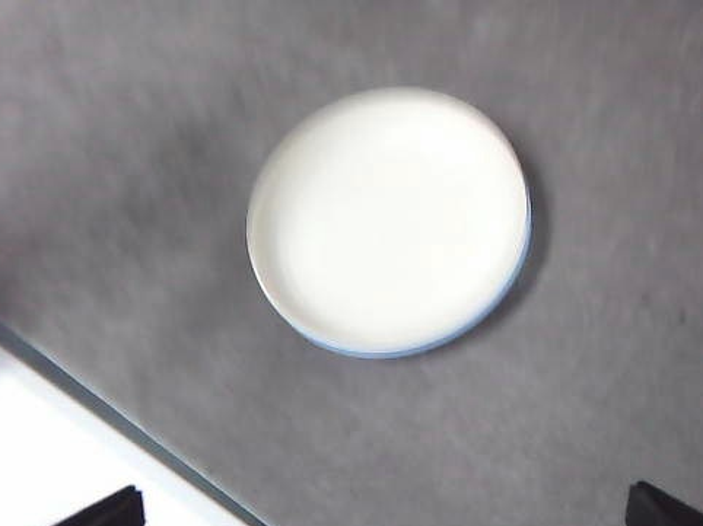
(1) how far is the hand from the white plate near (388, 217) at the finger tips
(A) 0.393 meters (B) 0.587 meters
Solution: A
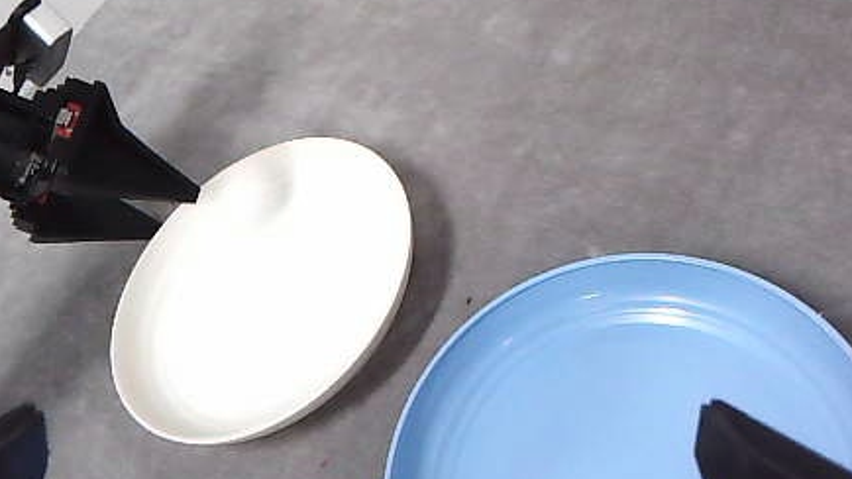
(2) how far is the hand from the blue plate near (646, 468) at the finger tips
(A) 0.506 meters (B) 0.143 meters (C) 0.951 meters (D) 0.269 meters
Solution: D
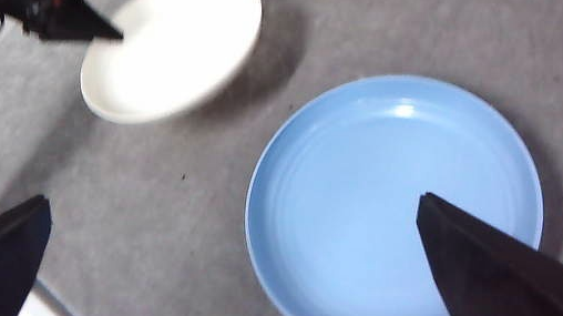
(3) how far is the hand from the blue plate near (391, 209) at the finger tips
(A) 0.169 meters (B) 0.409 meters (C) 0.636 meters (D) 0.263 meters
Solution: D
